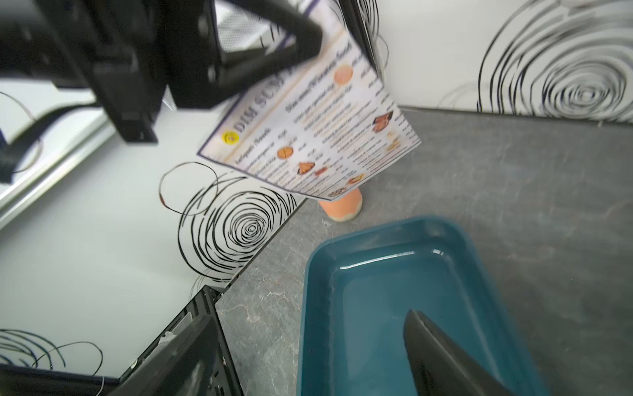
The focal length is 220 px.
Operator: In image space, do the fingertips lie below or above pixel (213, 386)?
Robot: Above.
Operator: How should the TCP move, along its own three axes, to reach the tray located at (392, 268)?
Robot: Right: 139 mm / down: 185 mm / forward: 227 mm.
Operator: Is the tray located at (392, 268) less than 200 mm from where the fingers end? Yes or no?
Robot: No.
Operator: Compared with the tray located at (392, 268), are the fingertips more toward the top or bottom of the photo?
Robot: Bottom.
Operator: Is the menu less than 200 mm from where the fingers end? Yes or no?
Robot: Yes.
